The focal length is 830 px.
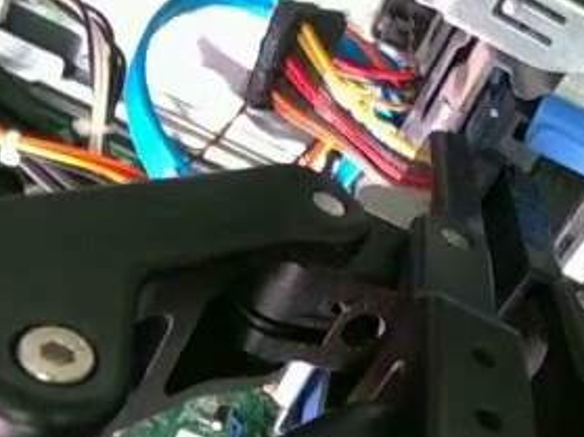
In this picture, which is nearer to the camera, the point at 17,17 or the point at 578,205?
the point at 578,205

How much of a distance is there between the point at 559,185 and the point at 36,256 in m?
0.11

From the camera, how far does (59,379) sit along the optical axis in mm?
71

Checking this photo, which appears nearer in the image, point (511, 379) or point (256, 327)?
point (511, 379)

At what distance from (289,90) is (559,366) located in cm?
9.1

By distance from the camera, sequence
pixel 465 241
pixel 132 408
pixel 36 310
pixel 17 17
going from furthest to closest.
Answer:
pixel 17 17
pixel 465 241
pixel 132 408
pixel 36 310

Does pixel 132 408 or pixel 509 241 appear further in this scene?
pixel 509 241

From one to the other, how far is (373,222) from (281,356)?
2.3cm

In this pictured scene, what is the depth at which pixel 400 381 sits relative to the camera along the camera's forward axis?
9.1 centimetres

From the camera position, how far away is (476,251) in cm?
11.7

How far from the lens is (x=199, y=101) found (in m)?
0.33

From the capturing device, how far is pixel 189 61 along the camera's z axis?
1.060 feet

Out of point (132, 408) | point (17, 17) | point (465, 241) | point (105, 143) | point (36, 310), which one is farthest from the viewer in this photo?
point (17, 17)

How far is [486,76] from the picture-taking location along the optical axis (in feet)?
0.52

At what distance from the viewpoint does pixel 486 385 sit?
8.5 centimetres

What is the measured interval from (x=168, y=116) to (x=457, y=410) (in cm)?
27.1

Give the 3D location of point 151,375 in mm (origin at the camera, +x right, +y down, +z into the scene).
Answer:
(-16, 18, 98)

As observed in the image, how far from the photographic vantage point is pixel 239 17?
0.31m

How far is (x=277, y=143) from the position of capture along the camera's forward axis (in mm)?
335

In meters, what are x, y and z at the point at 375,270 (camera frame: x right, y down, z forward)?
(0.011, 0.007, 0.112)

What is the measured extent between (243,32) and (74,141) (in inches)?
3.41

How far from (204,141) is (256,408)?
0.408 feet

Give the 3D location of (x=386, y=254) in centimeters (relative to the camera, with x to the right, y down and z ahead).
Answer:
(1.3, 0.5, 11.5)
